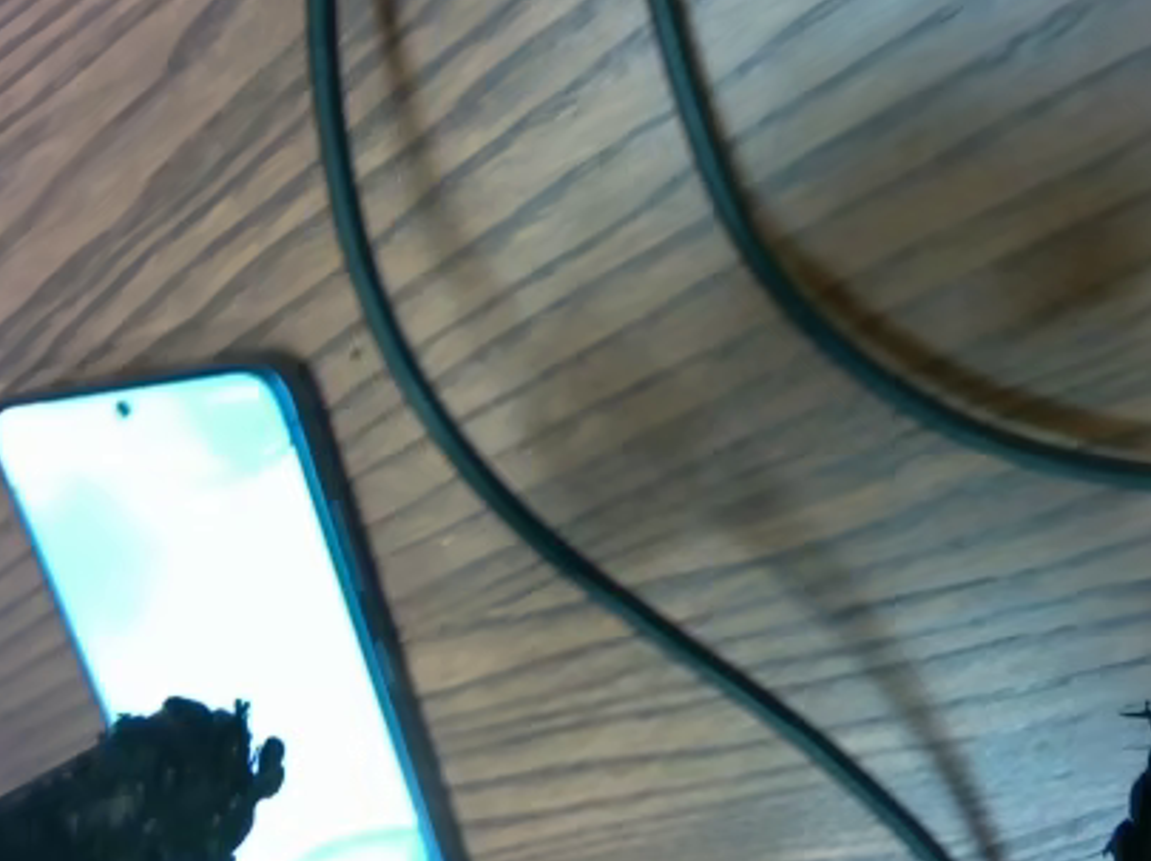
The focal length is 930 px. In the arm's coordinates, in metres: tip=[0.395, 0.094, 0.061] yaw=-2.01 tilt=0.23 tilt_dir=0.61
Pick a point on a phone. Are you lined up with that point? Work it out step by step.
Phone: at (174, 467)
Spot straight below the gripper: (788, 496)
Offset right in the image ≈ -0.117 m
Offset up in the image ≈ -0.002 m
Image right, in the arm's axes = (cos(yaw), sin(yaw)) = (cos(-2.01), sin(-2.01)) = (-0.425, -0.905)
Image up, in the arm's axes = (-sin(yaw), cos(yaw)) = (0.905, -0.425)
Move = offset right × image right + offset up × image up = -0.117 × (-0.425, -0.905) + (-0.002) × (0.905, -0.425) = (0.048, 0.107) m
Goal = tip + move = (0.395, 0.094) + (0.048, 0.107) = (0.443, 0.201) m
Distance to move = √(0.048² + 0.107²) = 0.117 m
Lined up (within 0.02 m)? 0.117 ≥ 0.02, so no
